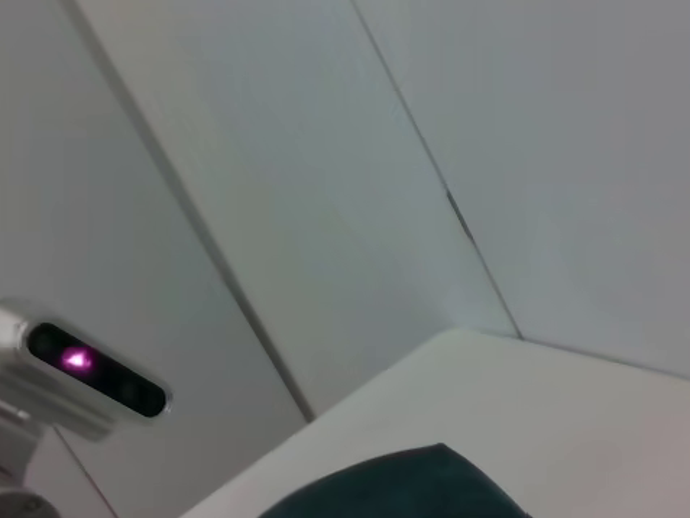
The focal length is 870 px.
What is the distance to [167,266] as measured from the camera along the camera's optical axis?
1.442m

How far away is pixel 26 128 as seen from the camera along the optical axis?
4.391ft

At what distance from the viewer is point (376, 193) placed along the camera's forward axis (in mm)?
800

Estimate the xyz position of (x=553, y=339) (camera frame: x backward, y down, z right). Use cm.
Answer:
(-70.6, 6.4, 16.6)

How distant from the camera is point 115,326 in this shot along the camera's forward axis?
1.439m

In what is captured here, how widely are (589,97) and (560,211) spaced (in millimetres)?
102

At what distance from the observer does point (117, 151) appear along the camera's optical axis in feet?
4.536

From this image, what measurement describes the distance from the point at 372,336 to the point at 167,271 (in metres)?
0.534

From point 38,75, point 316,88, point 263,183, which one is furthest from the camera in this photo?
point 38,75

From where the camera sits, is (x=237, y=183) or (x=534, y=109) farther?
(x=237, y=183)

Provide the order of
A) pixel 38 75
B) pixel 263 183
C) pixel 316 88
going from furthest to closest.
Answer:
1. pixel 38 75
2. pixel 263 183
3. pixel 316 88

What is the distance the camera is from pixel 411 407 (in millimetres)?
744

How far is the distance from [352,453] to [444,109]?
29.4cm

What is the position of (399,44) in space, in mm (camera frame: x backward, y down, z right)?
(-640, -156, 40)

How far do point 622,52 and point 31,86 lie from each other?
1.057 meters

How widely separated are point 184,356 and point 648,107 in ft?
3.635

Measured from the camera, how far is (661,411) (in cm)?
58.4

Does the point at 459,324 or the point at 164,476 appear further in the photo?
the point at 164,476

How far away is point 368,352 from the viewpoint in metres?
1.070

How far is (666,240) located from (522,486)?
0.186 m

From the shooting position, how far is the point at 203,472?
1.532m

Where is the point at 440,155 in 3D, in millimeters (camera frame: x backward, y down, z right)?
(-683, -81, 74)
